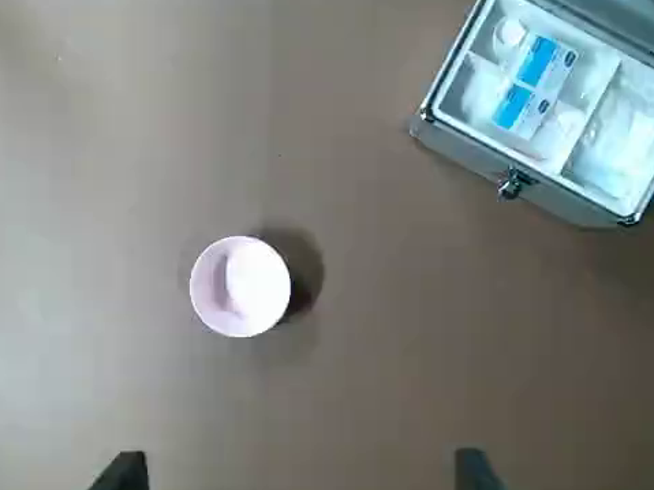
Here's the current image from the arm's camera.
Q1. Need the closer of the pink bowl near column 242, row 287 and the open grey metal case near column 583, row 104 to the camera.
A1. The open grey metal case.

Q2. What distance is the surface at column 280, row 32 from the camera at (millimeters)? A rough figure will do.
A2. 659 mm.

Q3. Quick one: depth of the surface at column 393, row 213 (millimeters)? A rough figure will do.
A3. 656 mm.

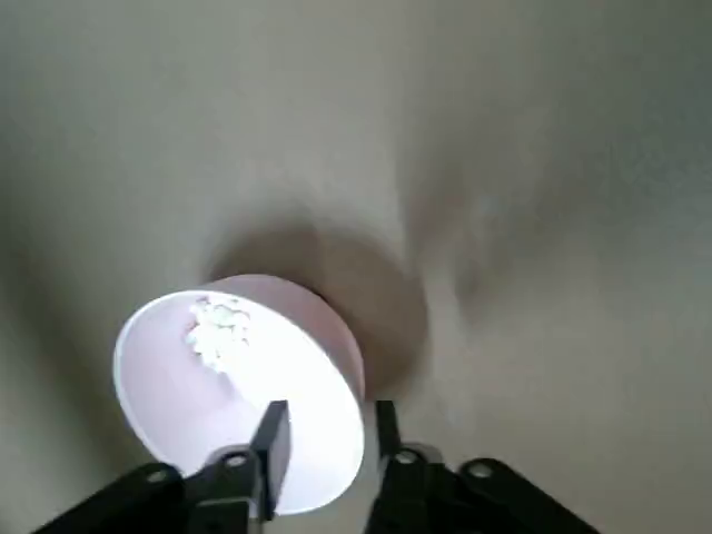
Q4. Need the closer of the surface at column 540, row 246 and the surface at column 10, row 183 to the camera.
A4. The surface at column 540, row 246.

Q5. What distance is the surface at column 349, row 298 from the camera at (millimeters)? A rough figure will do.
A5. 200 mm.

Q6. Quick one: depth of the pink bowl near column 239, row 389 (millimeters)? A rough figure will do.
A6. 228 mm.

